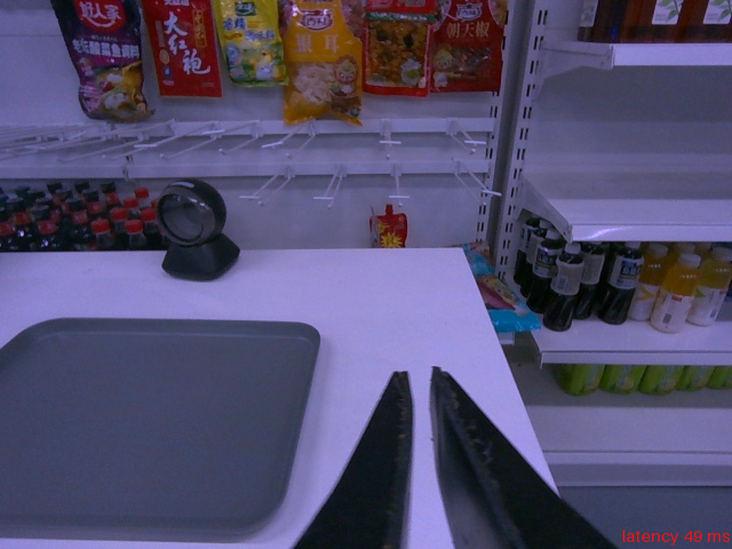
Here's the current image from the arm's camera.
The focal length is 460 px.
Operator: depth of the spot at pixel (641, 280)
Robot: ~103.3 cm
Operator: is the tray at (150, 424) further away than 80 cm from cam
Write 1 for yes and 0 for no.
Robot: 0
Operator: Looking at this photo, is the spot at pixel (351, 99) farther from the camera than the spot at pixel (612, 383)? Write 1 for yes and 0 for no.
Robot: 0
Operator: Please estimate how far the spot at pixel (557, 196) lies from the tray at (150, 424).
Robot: ~87.9 cm
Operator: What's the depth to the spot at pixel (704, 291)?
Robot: ~102.0 cm
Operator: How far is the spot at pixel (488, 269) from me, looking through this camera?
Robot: ~109.5 cm
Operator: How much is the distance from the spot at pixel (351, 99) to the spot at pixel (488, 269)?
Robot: ~49.3 cm
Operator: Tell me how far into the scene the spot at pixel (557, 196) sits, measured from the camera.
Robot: ~98.6 cm
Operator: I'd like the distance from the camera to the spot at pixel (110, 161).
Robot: ~109.6 cm
